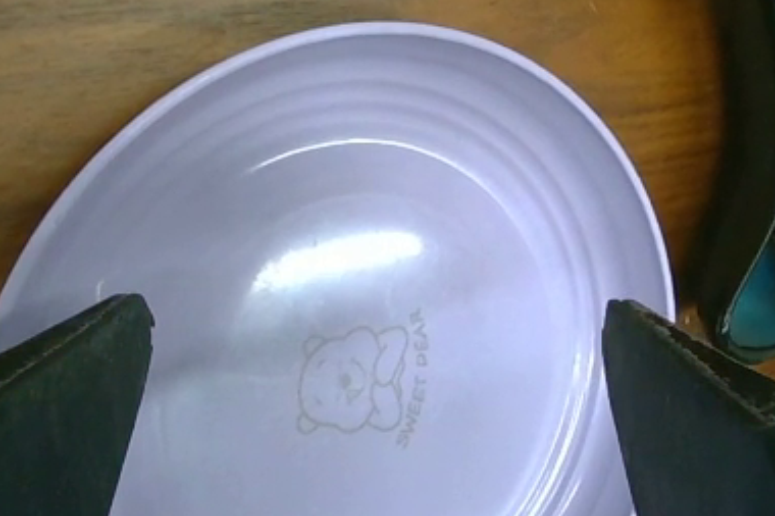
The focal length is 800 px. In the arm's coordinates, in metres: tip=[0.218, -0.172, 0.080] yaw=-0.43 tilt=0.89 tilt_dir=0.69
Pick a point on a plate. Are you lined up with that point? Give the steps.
Plate: at (376, 227)
Going straight down, the gripper lands at: (262, 263)
Offset right in the image: about 0.032 m
Offset up in the image: about 0.008 m
Image right, in the arm's axes = (cos(yaw), sin(yaw)) = (cos(-0.43), sin(-0.43)) = (0.909, -0.417)
Image up, in the arm's axes = (-sin(yaw), cos(yaw)) = (0.417, 0.909)
Move = offset right * image right + offset up * image up = 0.032 * (0.909, -0.417) + 0.008 * (0.417, 0.909) = (0.032, -0.006) m
New position = tip + move = (0.218, -0.172) + (0.032, -0.006) = (0.250, -0.178) m
Length of the move = sqrt(0.032^2 + (-0.006)^2) = 0.033 m
Lined up (within 0.02 m)? 0.033 >= 0.02, so no
